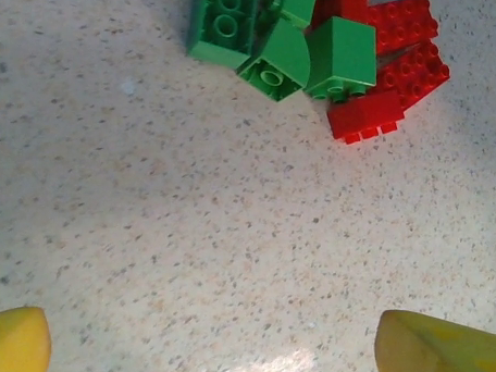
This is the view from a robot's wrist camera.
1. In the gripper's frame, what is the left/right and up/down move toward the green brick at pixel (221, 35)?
0.4cm to the right; 3.6cm up
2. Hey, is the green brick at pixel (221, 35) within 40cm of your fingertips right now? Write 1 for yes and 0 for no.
1
